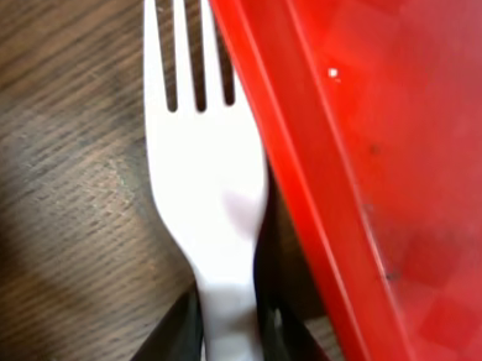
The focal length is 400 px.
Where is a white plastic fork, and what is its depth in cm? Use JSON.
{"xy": [205, 169], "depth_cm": 8.4}
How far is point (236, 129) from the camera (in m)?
0.084
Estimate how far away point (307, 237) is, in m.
0.079
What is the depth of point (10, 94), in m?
0.089
